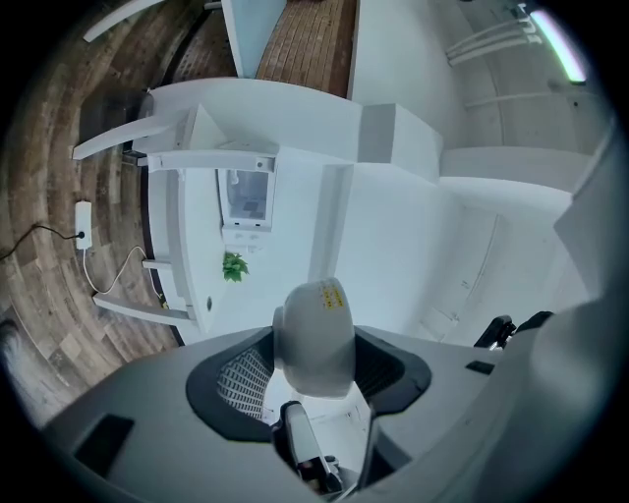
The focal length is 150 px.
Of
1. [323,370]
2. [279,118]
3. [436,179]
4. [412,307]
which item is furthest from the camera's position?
[412,307]

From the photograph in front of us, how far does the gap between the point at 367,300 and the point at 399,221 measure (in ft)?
2.371

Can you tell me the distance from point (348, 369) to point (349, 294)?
1141 mm

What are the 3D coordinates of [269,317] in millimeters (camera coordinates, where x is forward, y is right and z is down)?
(1209, -387, 590)

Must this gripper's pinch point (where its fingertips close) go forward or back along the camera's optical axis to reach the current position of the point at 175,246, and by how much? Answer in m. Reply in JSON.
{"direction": "forward", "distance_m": 0.252}

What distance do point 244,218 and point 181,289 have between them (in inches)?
15.63

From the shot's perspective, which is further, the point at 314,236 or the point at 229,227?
the point at 314,236

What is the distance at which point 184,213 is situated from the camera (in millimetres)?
324

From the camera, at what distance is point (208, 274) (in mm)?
526

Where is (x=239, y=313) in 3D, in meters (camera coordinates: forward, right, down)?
(1.118, -0.629, 0.533)

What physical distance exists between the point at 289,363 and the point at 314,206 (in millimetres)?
991

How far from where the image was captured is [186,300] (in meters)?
0.422

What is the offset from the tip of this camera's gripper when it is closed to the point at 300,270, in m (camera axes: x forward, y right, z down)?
(1.026, -0.114, 0.101)

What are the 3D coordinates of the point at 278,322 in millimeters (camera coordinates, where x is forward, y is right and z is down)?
(99, -25, 52)

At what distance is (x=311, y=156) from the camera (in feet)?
2.570

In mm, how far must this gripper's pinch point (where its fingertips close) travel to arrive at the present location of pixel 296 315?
29

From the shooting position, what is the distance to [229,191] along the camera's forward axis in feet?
1.878

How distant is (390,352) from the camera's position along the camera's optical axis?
0.060 meters

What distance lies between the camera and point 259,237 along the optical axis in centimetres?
69.0

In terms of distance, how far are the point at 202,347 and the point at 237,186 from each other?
31.28 inches

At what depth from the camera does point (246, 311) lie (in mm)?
1128

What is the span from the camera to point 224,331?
1.143 metres

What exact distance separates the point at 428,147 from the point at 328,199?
796 mm

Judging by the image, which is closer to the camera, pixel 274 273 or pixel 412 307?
pixel 274 273

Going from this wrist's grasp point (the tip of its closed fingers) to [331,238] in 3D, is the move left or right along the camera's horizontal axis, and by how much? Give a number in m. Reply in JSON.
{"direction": "right", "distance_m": 0.127}

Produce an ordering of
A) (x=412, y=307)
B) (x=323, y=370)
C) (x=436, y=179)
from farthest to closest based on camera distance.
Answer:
(x=412, y=307) > (x=436, y=179) > (x=323, y=370)
